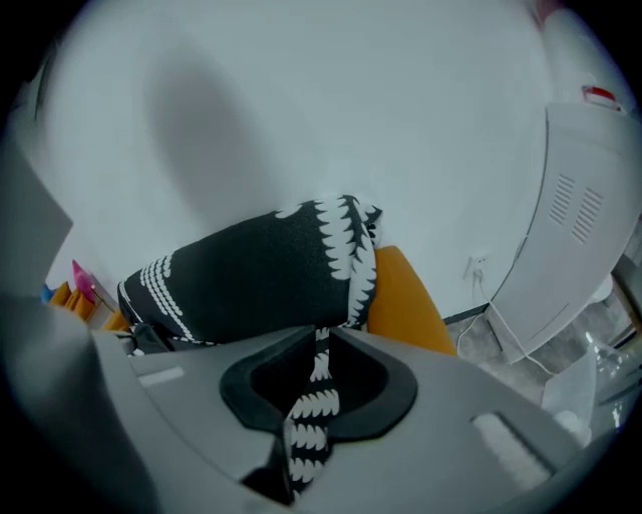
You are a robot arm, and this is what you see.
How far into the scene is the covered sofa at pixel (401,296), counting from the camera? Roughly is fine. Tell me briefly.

The z-distance from the camera to the covered sofa at pixel (401,296) is 19 centimetres.

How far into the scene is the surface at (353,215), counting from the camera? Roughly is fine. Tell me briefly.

The z-distance from the camera to the surface at (353,215) is 21 centimetres.

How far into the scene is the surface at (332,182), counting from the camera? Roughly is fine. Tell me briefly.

The z-distance from the camera to the surface at (332,182) is 23 centimetres.

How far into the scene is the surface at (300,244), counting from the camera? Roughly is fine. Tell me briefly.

The z-distance from the camera to the surface at (300,244) is 22 centimetres.

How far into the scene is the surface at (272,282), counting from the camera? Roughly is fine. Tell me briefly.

The z-distance from the camera to the surface at (272,282) is 25 centimetres.

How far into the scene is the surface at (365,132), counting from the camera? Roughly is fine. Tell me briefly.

The z-distance from the camera to the surface at (365,132) is 19 centimetres.

